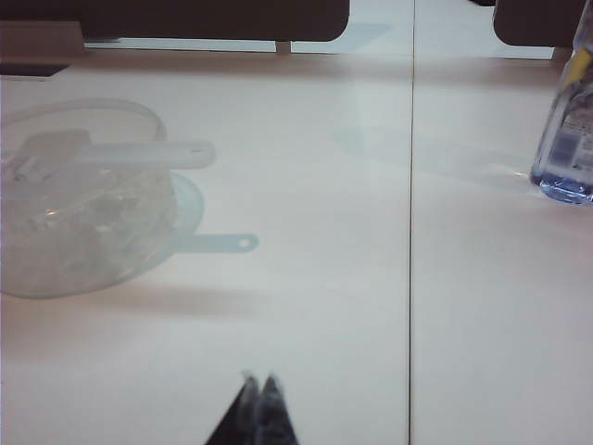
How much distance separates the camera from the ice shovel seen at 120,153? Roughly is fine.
28 centimeters
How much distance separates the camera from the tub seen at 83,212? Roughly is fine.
26 centimeters
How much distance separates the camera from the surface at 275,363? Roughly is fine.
23 centimeters
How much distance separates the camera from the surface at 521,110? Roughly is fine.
49 centimeters
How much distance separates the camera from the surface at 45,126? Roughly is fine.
34 centimeters
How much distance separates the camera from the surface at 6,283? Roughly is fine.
27 centimeters
